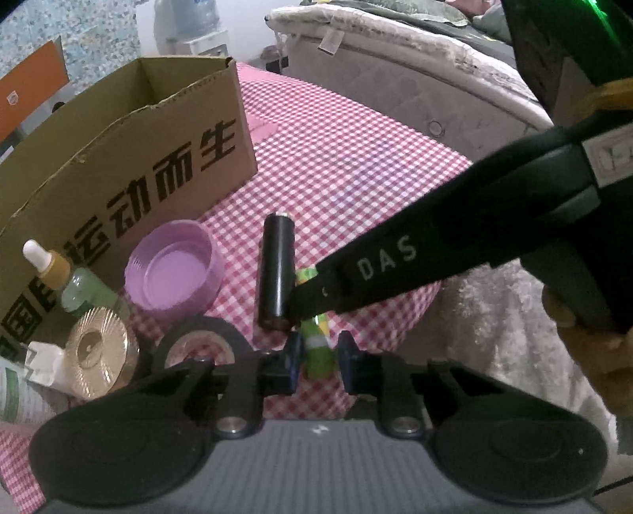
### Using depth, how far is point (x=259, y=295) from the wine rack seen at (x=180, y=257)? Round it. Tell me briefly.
I can't find the wine rack in this picture.

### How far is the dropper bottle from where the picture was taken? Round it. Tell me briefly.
Roughly 13 centimetres from the viewpoint.

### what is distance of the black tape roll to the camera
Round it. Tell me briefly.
I'd say 16 centimetres.

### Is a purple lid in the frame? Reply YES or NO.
YES

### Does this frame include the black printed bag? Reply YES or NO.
NO

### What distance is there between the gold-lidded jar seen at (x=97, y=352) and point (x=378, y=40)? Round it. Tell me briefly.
66 centimetres or so.

